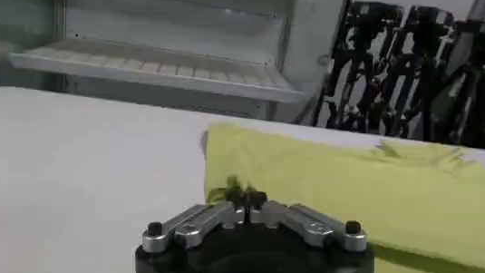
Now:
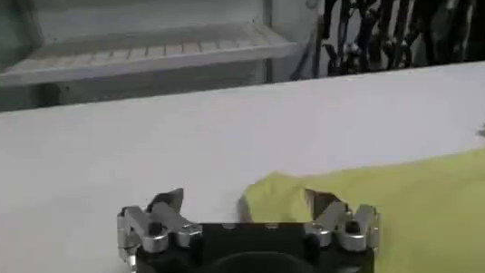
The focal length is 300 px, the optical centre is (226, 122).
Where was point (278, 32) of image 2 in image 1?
[287, 79]
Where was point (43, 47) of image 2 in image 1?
[64, 40]
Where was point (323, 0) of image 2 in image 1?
[333, 60]
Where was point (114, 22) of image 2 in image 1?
[137, 34]
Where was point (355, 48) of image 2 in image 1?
[356, 111]
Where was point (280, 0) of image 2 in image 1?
[295, 51]
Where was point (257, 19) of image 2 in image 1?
[270, 63]
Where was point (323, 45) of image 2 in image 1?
[326, 101]
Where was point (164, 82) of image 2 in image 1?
[168, 101]
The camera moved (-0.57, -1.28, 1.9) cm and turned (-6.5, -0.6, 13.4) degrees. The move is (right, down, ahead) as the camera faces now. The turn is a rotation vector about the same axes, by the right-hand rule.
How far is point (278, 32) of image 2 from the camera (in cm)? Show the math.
Match in image 1: (287, 79)
Lens distortion: small
Corrected for the turn = (287, 79) rotated by (6.5, 0.6, -13.4) degrees = (276, 30)
Disparity in x = 276 - 278 = -2 px, too small to triangulate
Depth by eye ≈ 110.1 cm
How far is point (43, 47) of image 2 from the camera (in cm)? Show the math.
Match in image 1: (64, 40)
Lens distortion: small
Corrected for the turn = (64, 40) rotated by (6.5, 0.6, -13.4) degrees = (44, 44)
Disparity in y = 44 - 47 = -3 px, too small to triangulate
Depth by eye ≈ 108.2 cm
